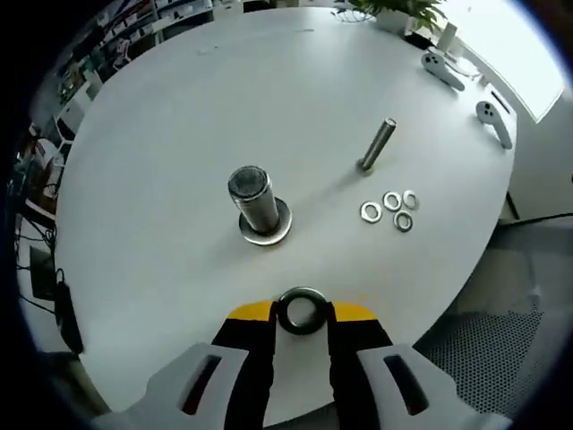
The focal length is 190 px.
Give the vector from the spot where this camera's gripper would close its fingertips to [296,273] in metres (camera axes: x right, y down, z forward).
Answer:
(0.001, -0.011, 0.007)

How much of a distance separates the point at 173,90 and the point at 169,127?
0.11 m

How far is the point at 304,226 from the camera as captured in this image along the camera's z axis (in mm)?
142

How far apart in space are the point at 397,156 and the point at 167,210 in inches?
9.03

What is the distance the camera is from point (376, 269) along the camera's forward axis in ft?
0.44

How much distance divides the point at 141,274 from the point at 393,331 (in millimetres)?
222

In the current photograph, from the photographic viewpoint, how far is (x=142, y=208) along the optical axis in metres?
0.14

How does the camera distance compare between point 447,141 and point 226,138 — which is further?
point 447,141

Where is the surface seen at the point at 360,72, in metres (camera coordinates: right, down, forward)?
(0.099, -0.236, 0.227)

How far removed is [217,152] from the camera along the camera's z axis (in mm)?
161

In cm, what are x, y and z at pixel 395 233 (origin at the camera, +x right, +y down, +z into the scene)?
(8.0, 1.2, 14.4)

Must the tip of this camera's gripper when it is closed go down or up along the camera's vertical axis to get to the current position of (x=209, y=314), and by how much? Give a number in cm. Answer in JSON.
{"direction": "down", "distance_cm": 2.2}

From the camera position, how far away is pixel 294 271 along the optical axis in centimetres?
13.2

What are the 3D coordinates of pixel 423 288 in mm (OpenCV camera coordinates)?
(106, 60, 130)

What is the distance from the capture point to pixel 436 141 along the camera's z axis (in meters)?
0.19

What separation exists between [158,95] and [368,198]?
35.4 centimetres

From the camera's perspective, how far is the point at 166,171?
15.3cm

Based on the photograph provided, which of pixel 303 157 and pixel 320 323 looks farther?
pixel 303 157

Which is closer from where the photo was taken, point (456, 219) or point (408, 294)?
point (408, 294)

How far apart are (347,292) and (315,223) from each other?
5.7 cm

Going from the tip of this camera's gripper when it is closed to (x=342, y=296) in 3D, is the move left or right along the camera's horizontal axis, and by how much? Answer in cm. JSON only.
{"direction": "right", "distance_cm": 3.4}

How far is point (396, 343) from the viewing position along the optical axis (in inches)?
4.52

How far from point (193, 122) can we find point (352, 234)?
208 millimetres

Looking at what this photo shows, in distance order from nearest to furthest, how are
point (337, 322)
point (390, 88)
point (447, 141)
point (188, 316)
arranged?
point (337, 322) → point (188, 316) → point (447, 141) → point (390, 88)

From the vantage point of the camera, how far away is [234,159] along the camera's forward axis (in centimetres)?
15.9

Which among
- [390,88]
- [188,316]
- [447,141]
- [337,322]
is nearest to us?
[337,322]

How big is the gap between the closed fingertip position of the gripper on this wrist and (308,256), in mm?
27
